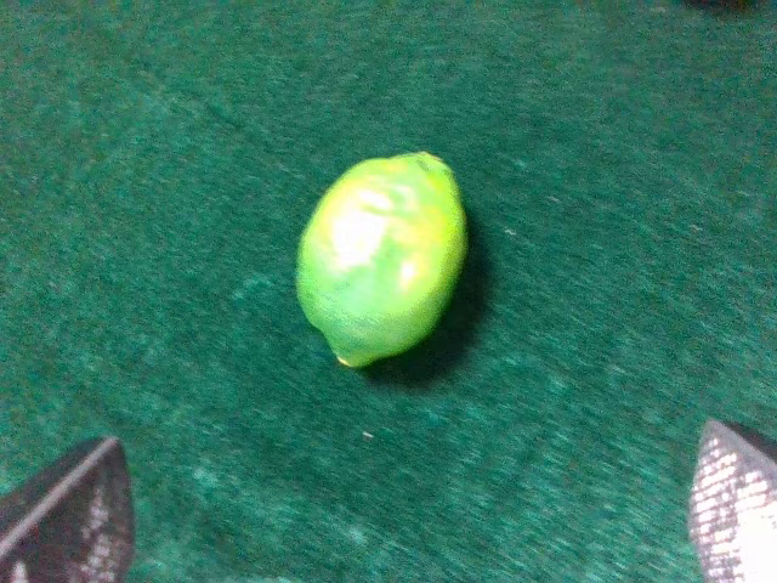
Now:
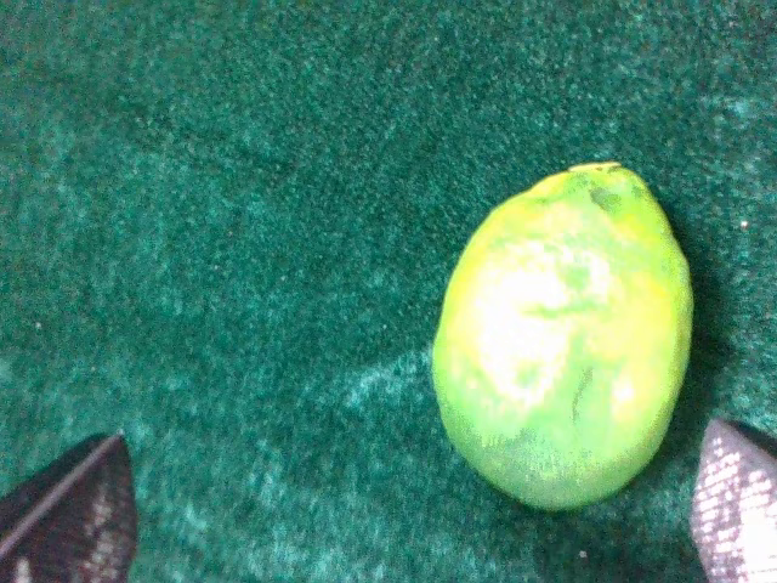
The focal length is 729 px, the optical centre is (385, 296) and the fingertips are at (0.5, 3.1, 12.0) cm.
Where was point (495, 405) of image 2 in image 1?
[334, 260]
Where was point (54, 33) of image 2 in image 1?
[103, 1]
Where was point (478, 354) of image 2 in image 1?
[331, 230]
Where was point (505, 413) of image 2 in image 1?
[338, 266]
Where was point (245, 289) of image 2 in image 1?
[182, 201]
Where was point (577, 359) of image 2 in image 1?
[387, 241]
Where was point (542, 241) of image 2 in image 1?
[385, 176]
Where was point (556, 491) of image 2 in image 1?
[359, 328]
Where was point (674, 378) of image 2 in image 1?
[440, 277]
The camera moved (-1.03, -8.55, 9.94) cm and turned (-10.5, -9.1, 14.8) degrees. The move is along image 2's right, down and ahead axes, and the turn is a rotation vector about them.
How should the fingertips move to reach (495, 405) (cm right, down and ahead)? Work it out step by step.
Same point in image 1: (334, 260)
Lens distortion: small
Corrected for the turn = (334, 260) rotated by (10.5, 9.1, -14.8) degrees = (424, 124)
Shift in y = 124 - 405 = -281 px
Pixels from centre = 124 - 296 = -172 px
Depth = (focal length * move down - pixels from centre * move ahead) / shift = (729 * (-8.55) - (-172) * 9.94) / (-281) = (-6232.95 - (-1709.68)) / (-281) = -4523.27 / (-281) = 16.1 cm
Right of the camera = (x - centre x) * depth / focal length = (495 - 385) * 16.1 / 729 = 2.4 cm
Down from the camera = (y - centre y) * depth / focal length = (405 - 296) * 16.1 / 729 = 2.4 cm
From the fingertips = (right, down, depth) - fingertips = (2.4, 2.4, 16.1) - (0.5, 3.1, 12.0) = (1.9, -0.7, 4.1) cm
Would the fingertips close on that exact spot? no
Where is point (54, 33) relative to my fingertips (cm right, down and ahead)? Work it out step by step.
Same point in image 1: (103, 1)
Lens distortion: small
Corrected for the turn = (103, 1) rotated by (10.5, 9.1, -14.8) degrees = (127, -72)
Shift in y = -72 - 33 = -105 px
Pixels from centre = -72 - 296 = -368 px
Depth = (focal length * move down - pixels from centre * move ahead) / shift = (729 * (-8.55) - (-368) * 9.94) / (-105) = (-6232.95 - (-3657.92)) / (-105) = -2575.03 / (-105) = 24.5 cm
Right of the camera ~ -11.0 cm
Down from the camera ~ -8.7 cm
From the fingertips = (right, down, depth) - fingertips = (-11.0, -8.7, 24.5) - (0.5, 3.1, 12.0) = (-11.5, -11.8, 12.5) cm
Would the fingertips close on that exact spot? no
